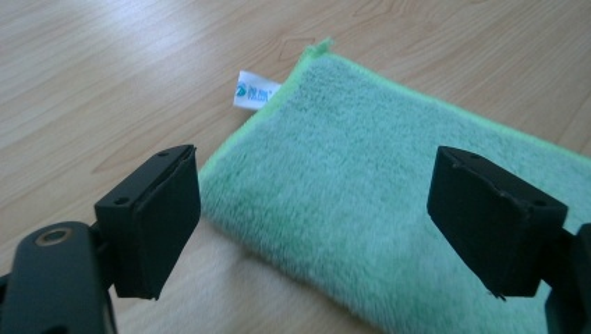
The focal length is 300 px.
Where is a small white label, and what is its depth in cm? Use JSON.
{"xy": [257, 88], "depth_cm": 17.5}
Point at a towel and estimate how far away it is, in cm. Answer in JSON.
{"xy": [317, 177], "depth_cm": 15.5}
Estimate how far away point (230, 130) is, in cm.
17.2
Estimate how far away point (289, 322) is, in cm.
12.8
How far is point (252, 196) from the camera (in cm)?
14.7
